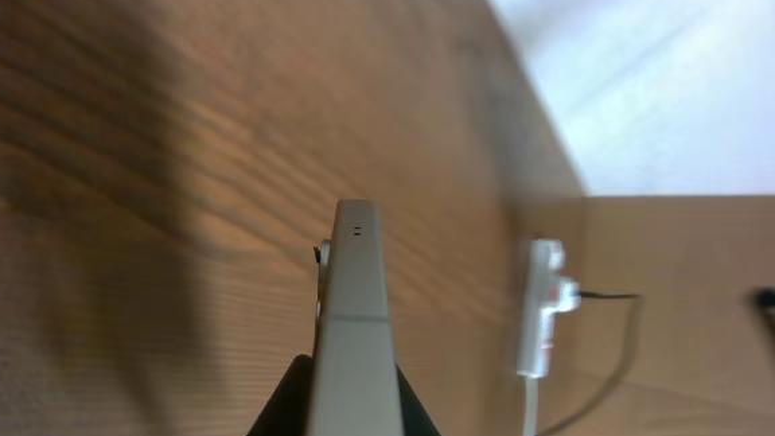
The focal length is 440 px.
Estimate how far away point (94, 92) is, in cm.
16.8
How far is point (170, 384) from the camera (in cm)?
20.0
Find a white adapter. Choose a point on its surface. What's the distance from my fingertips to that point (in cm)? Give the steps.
Where the fingertips would meet: pixel (343, 379), depth: about 9.5 cm
White adapter: pixel (552, 298), depth: about 62.7 cm
Ahead = object depth - fingertip depth = 62.7 - 9.5 = 53.2 cm
Right of the fingertips: about 29.4 cm
Down from the fingertips: about 7.1 cm
Straight-line distance = sqrt(ahead^2 + right^2 + down^2) = sqrt(53.2^2 + 29.4^2 + 7.1^2) = 61.2 cm
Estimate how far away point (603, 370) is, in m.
0.92
